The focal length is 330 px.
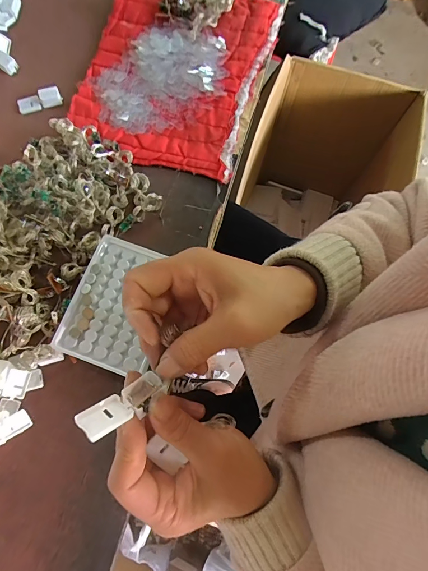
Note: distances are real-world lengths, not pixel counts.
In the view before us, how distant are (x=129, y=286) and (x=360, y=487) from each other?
187mm

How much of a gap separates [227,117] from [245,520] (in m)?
0.439

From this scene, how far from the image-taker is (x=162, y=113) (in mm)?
439

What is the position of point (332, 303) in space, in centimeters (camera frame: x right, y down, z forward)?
(8.6, 1.4, 24.5)

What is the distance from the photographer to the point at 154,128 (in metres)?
0.432

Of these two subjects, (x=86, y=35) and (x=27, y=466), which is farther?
(x=86, y=35)

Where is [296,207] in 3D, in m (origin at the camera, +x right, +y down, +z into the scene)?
(0.271, -0.256, 1.137)

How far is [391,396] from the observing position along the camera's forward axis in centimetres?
18.6

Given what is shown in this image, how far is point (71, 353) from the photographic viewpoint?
31.8 cm

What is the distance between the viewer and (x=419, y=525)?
6.49 inches

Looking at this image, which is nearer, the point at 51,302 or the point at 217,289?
the point at 217,289

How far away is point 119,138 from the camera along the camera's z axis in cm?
42.2

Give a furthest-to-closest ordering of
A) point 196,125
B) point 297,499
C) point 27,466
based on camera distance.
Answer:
point 196,125 → point 27,466 → point 297,499

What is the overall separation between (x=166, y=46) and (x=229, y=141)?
0.541 ft

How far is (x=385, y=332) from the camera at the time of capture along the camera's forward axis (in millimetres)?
205

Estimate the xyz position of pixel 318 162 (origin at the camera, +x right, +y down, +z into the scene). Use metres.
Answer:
(0.325, -0.380, 1.083)

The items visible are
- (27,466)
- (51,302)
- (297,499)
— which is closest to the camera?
(297,499)

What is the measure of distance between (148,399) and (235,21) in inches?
21.17

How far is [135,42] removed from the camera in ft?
1.528

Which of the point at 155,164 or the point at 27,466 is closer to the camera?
the point at 27,466

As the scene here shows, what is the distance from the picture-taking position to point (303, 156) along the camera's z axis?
108.5cm

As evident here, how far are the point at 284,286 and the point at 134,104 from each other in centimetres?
35.0

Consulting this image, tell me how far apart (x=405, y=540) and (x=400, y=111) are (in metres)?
0.939
